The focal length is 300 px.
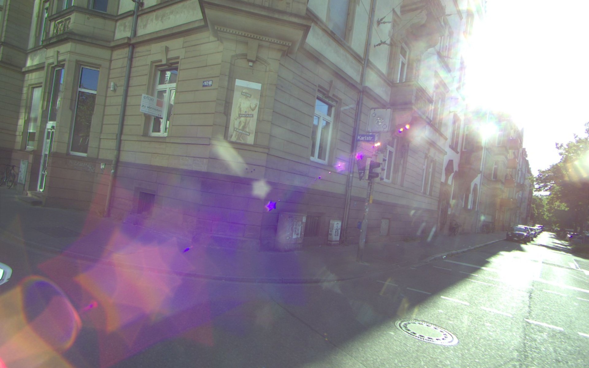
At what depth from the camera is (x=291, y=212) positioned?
25.9 feet

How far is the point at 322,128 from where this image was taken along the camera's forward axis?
979 centimetres

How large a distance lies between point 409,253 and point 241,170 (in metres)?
6.56

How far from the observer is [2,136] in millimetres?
14359

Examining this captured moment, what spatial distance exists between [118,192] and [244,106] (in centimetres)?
515

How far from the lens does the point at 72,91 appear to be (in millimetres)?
9999

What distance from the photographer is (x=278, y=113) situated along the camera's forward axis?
312 inches

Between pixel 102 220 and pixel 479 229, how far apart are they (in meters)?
34.3

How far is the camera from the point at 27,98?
14.4 m

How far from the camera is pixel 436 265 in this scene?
8966 mm

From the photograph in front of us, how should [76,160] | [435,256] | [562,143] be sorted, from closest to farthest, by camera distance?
1. [76,160]
2. [435,256]
3. [562,143]

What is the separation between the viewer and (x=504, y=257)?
1322cm

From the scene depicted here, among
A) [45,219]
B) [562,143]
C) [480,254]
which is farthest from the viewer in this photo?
[562,143]

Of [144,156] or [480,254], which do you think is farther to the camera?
[480,254]

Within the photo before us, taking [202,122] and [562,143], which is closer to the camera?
[202,122]

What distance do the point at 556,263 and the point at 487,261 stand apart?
5.38m

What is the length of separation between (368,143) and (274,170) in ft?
16.6

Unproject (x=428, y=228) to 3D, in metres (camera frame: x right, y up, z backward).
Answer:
(8.08, -2.13, -18.46)

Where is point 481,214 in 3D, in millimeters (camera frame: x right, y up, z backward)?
(19813, -2283, -32346)

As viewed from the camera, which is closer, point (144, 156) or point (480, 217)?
point (144, 156)

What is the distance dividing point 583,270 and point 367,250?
34.5 ft

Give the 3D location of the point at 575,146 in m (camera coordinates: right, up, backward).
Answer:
(37.62, 5.99, -40.73)

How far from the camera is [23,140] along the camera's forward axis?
14.4 metres
